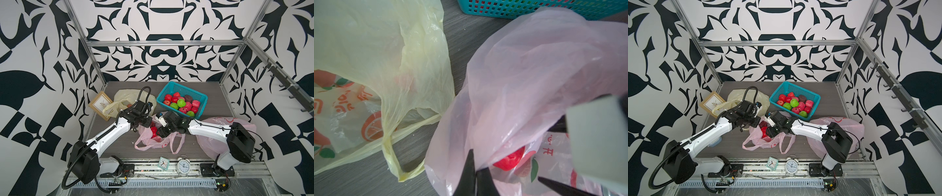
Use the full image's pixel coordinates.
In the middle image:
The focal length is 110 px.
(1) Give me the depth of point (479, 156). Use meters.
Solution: Depth: 0.080m.
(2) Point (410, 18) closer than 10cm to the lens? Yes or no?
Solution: No
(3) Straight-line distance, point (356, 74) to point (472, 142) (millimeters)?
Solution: Roughly 181mm.
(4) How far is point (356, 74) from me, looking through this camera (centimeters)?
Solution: 14.9cm or so.
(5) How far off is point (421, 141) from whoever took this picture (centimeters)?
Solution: Around 20.4cm.
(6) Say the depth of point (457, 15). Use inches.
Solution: Close to 8.8in.
